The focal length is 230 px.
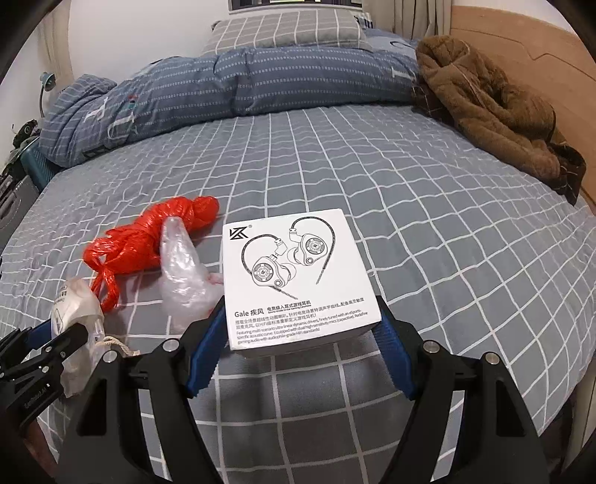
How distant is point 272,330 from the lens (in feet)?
0.303

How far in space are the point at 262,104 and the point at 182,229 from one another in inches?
22.81

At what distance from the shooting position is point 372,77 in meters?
0.561

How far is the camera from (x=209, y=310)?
0.440ft

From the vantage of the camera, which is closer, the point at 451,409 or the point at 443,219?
the point at 451,409

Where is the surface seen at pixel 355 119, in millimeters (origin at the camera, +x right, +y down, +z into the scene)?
(135, -322, 529)

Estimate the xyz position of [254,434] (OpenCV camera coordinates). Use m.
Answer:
(-0.033, 0.130, 0.112)

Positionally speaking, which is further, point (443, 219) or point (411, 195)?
point (411, 195)

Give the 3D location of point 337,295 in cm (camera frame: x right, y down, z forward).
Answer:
(1.6, 2.4, 10.2)

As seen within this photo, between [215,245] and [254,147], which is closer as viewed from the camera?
[215,245]

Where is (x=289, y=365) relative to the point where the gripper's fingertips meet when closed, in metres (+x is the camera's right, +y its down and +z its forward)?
(-0.012, 0.054, 0.024)

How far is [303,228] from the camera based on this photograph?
0.123 meters

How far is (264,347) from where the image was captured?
0.293ft

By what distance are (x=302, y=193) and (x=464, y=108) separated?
0.537 metres

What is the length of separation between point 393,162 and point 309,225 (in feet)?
0.931

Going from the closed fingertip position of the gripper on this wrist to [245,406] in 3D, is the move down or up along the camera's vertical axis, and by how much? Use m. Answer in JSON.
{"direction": "down", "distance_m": 0.079}

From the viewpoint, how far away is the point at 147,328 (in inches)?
6.50

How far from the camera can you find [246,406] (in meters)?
0.128

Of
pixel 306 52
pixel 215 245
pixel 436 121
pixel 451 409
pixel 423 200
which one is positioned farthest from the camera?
pixel 436 121

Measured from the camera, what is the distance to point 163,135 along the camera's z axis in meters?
0.575

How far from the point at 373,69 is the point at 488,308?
72.3 cm

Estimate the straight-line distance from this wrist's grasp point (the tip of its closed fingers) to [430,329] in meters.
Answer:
0.117

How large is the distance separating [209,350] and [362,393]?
0.118m

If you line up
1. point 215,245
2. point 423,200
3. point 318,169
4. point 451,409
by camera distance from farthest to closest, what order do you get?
point 318,169
point 423,200
point 215,245
point 451,409

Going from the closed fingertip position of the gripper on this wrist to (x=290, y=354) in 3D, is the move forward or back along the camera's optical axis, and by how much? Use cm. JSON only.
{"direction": "forward", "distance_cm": 3.0}

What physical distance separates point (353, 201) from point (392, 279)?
113mm

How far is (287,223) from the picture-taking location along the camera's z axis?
0.410ft
